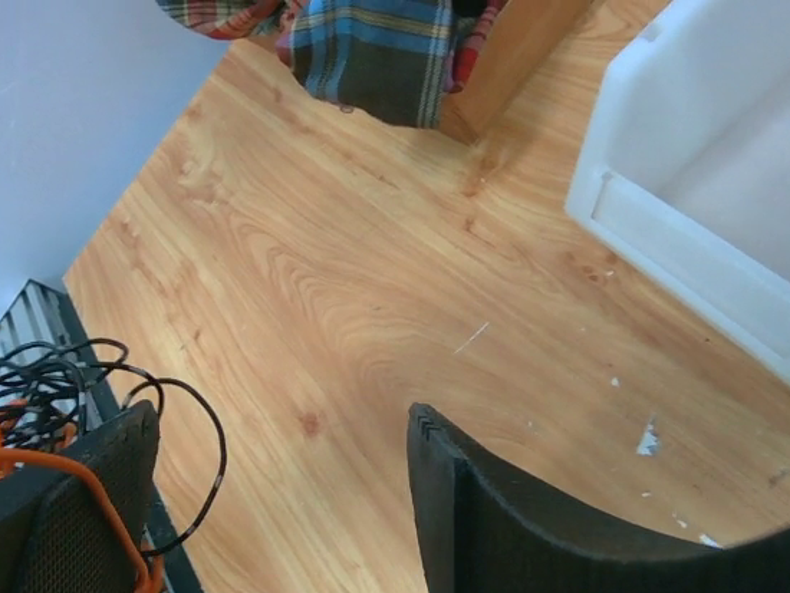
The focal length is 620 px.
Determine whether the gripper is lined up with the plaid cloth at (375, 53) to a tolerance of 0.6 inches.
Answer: Nope.
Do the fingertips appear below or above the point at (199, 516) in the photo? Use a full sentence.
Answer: The fingertips appear above the point at (199, 516) in the photo.
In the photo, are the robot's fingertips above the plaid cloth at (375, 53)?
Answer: Nope.
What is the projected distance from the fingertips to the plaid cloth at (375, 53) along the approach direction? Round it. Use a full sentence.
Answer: In the pointing direction, the distance still to close between the jaws and the plaid cloth at (375, 53) is 0.21 metres.
